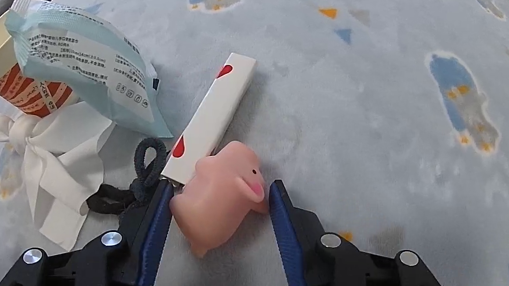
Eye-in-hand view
The pink pig toy at (227,184) and the paper cup at (30,90) sit about 144 mm from each other.
Between the pink pig toy and the light blue patterned cloth, the one that comes first in depth is the pink pig toy.
To grasp the pink pig toy, the gripper must open about 39 mm.
